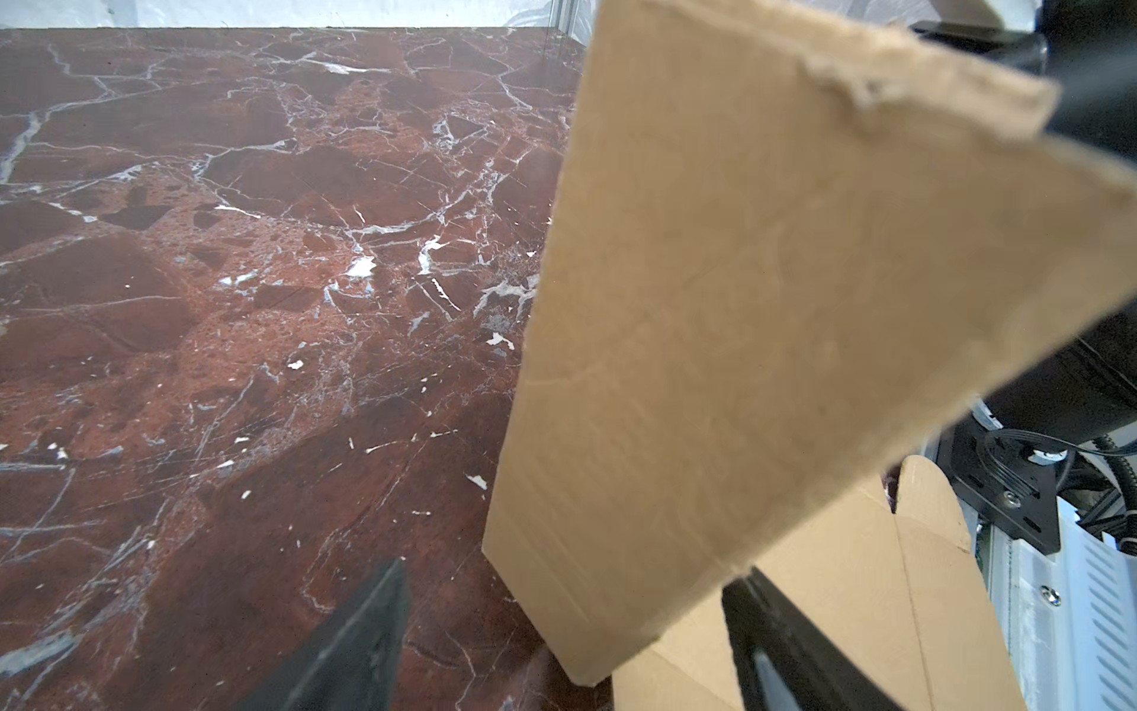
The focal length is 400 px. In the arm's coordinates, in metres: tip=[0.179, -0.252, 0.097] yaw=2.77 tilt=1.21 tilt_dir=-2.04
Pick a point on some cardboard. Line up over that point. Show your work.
Cardboard: pixel (831, 243)
Spot straight below the gripper: (508, 648)
Gap right in the image: about 0.014 m
Gap up in the image: about 0.017 m
Image right, in the arm's axes = (cos(yaw), sin(yaw)) = (cos(2.77), sin(2.77)) = (-0.932, 0.363)
Image up, in the arm's axes = (-sin(yaw), cos(yaw)) = (-0.363, -0.932)
Move = gap right * image right + gap up * image up = 0.014 * (-0.932, 0.363) + 0.017 * (-0.363, -0.932) = (-0.019, -0.011) m
Goal = tip + move = (0.179, -0.252) + (-0.019, -0.011) = (0.160, -0.263) m
Distance to move = sqrt((-0.019)^2 + (-0.011)^2) = 0.022 m
Already lined up (within 0.02 m)? 0.022 >= 0.02, so no
